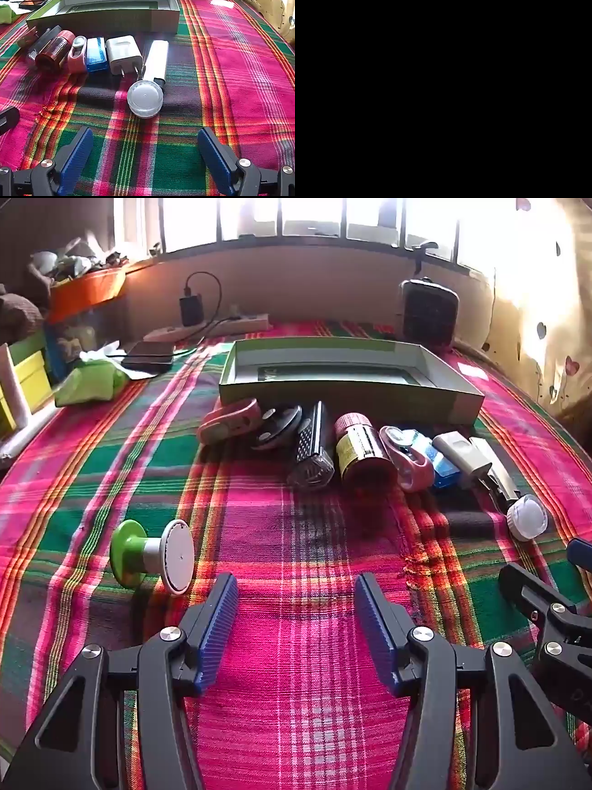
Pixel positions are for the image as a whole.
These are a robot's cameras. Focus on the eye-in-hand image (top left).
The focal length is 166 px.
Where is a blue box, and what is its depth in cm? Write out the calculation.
Pixel: (97, 56)
Endpoints: (85, 56), (106, 52)
Size in pixels = √((106 − 85)² + (56 − 52)²) = 21 px
Real size ≈ 2.2 cm
Depth = focal length × real size / size in pixels = 166 × 2.2 / 21 = 17.4 cm
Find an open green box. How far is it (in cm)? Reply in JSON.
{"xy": [102, 20], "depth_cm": 21.0}
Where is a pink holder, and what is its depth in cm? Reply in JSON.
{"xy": [77, 55], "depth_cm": 16.3}
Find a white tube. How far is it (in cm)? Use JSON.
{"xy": [155, 60], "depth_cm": 16.6}
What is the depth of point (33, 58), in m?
0.159
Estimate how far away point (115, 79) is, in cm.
16.2
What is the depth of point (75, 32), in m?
0.224
